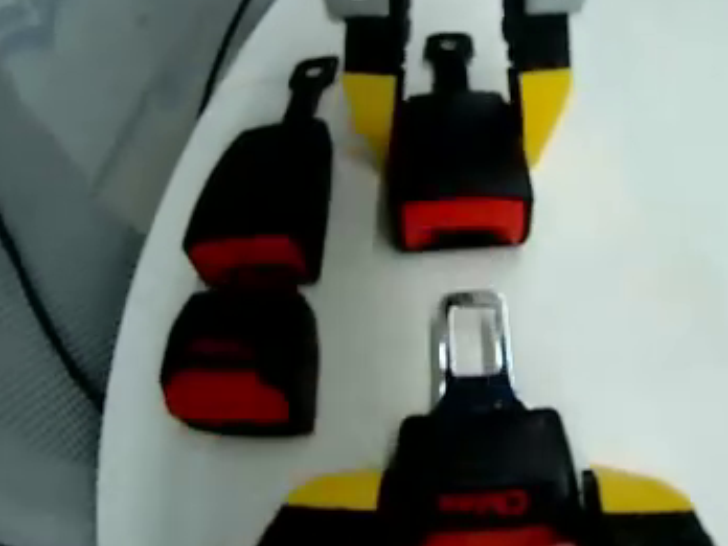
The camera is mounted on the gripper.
which farther pixel <712, 187> or pixel <147, 538>	Pixel <712, 187>.
which farther pixel <277, 19> or pixel <528, 249>	Pixel <277, 19>.
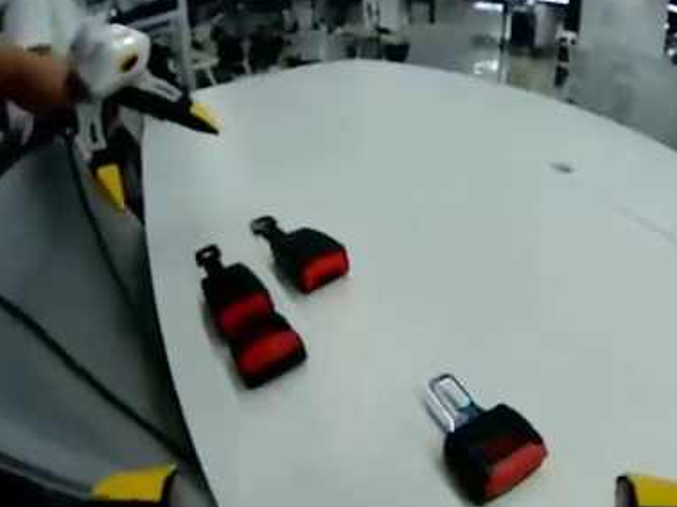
which farther pixel <237, 419> or pixel <491, 450>	Pixel <237, 419>.
which farther pixel <356, 477> or pixel <413, 364>	Pixel <413, 364>.
